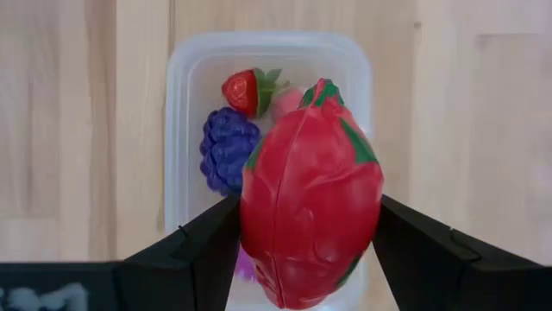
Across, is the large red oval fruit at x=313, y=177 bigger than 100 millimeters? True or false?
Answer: False.
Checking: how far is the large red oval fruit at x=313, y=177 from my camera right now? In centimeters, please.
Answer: 8.0 centimeters.
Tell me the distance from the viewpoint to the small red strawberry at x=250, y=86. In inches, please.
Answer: 7.4 inches.
